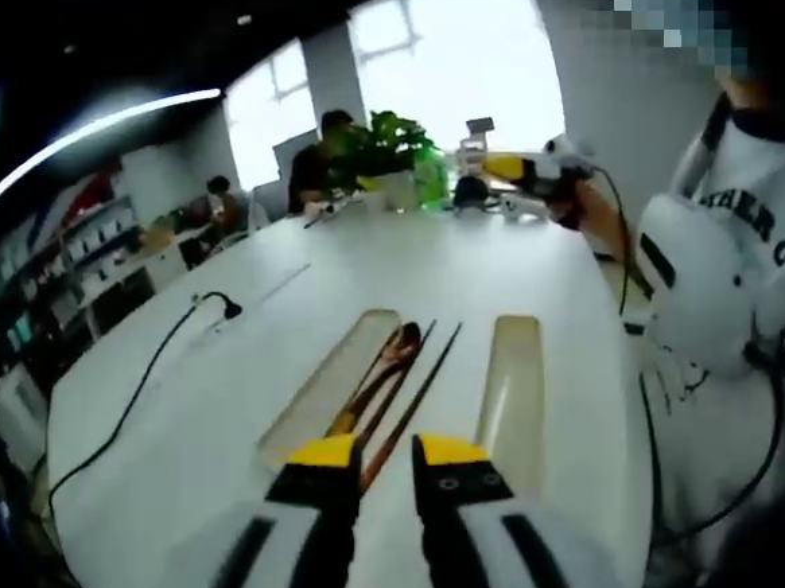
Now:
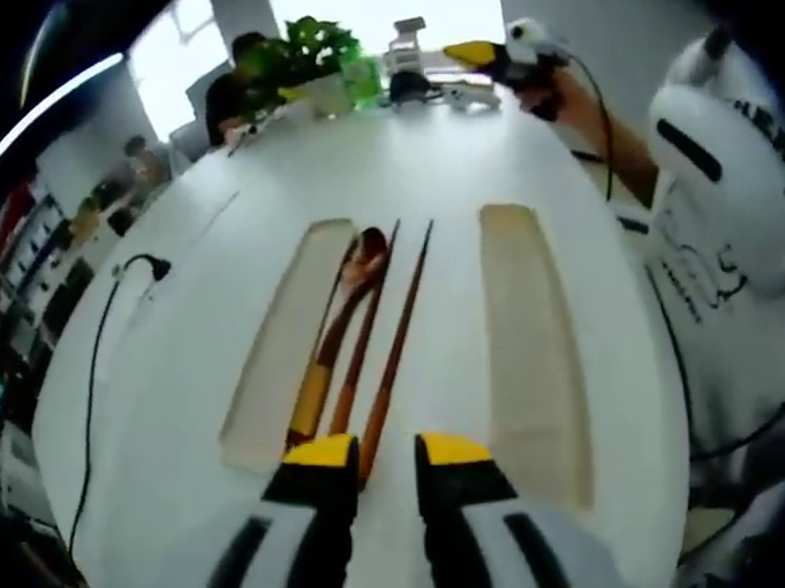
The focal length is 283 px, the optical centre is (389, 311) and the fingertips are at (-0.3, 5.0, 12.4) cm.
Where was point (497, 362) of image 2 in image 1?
[480, 437]
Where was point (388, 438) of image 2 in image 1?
[387, 471]
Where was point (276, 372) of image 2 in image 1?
[316, 410]
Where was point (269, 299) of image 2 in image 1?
[322, 358]
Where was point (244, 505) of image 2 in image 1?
[248, 505]
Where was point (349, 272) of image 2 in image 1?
[387, 353]
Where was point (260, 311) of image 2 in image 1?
[313, 365]
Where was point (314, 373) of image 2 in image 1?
[344, 417]
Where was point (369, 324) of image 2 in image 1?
[393, 395]
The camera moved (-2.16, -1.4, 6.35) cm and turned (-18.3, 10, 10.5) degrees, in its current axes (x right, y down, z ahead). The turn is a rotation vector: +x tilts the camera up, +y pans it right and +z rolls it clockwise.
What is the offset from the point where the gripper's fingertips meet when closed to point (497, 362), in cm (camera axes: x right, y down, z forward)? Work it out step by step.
Match in image 1: (480, 437)
Lens distortion: too large to triangulate
Depth ≈ 16.5 cm
Right of the camera ≈ 6.7 cm
Down from the camera ≈ 3.2 cm
Offset = (right, down, depth) - fingertips = (6.7, 3.2, 16.5) - (-0.3, 5.0, 12.4) = (7.0, -1.8, 4.1) cm
Would the fingertips close on that exact spot? no
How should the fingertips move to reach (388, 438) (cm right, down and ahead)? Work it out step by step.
Match in image 1: (387, 471)
Lens distortion: too large to triangulate
Depth ≈ 15.0 cm
Right of the camera ≈ 0.0 cm
Down from the camera ≈ 7.3 cm
Offset = (right, down, depth) - fingertips = (0.0, 7.3, 15.0) - (-0.3, 5.0, 12.4) = (0.3, 2.3, 2.6) cm
Would the fingertips close on that exact spot? no
